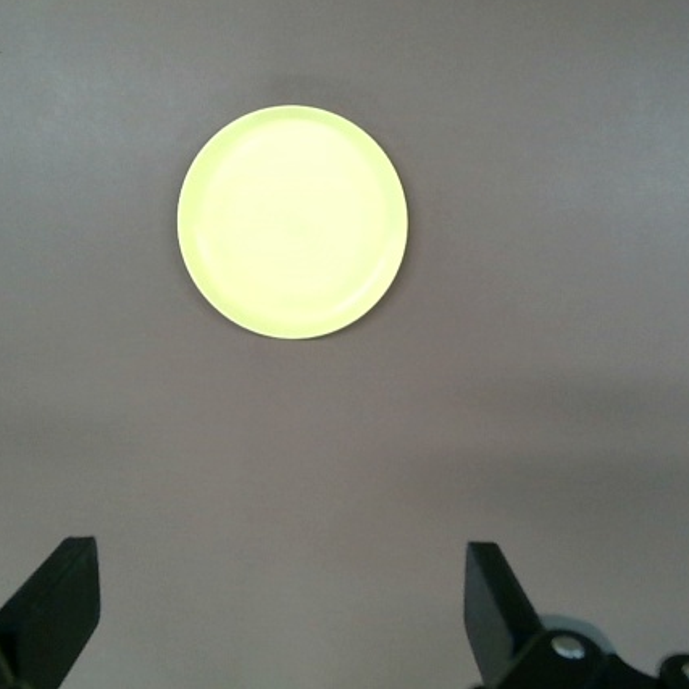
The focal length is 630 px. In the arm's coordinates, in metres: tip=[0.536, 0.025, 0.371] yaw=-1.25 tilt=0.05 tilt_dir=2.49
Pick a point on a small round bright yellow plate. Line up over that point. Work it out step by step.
Small round bright yellow plate: at (291, 199)
Spot straight below the gripper: (331, 336)
Offset right in the picture ≈ -0.031 m
Offset up in the picture ≈ 0.116 m
Picture right, in the arm's axes = (cos(yaw), sin(yaw)) = (cos(-1.25), sin(-1.25)) = (0.315, -0.949)
Picture up, in the arm's axes = (-sin(yaw), cos(yaw)) = (0.949, 0.315)
Move = offset right × picture right + offset up × picture up = -0.031 × (0.315, -0.949) + 0.116 × (0.949, 0.315) = (0.100, 0.066) m
Goal = tip + move = (0.536, 0.025) + (0.100, 0.066) = (0.636, 0.091) m
Length of the move = √(0.100² + 0.066²) = 0.120 m
Already lined up (within 0.02 m)? 0.120 ≥ 0.02, so no
